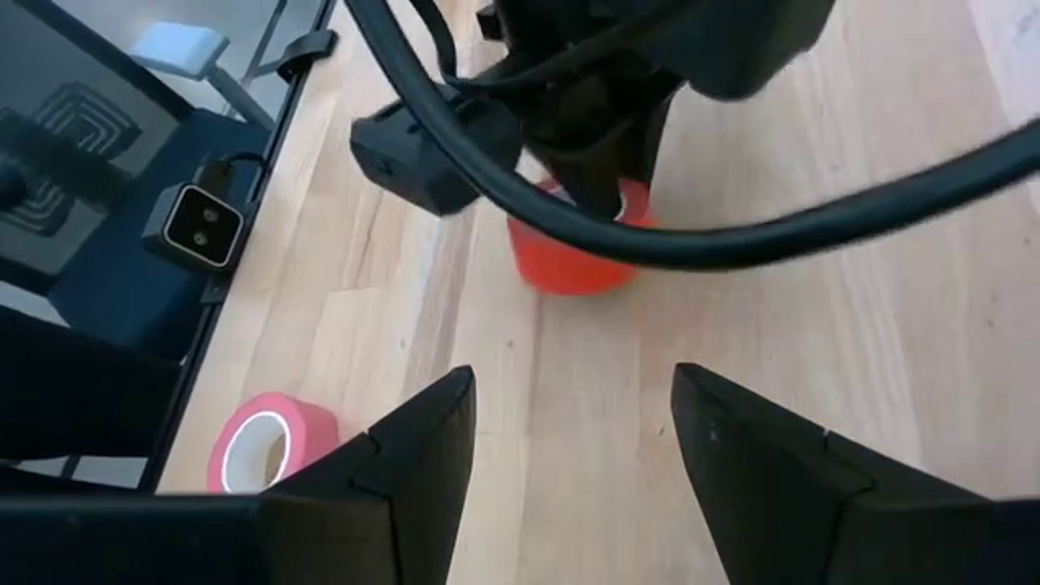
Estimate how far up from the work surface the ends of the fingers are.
The tips are 4.4 inches up.
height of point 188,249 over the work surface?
It's 1.3 inches up.
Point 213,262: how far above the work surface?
It's 0.7 inches up.
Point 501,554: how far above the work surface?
It's 0.0 inches up.
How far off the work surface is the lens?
It's 8.4 inches up.
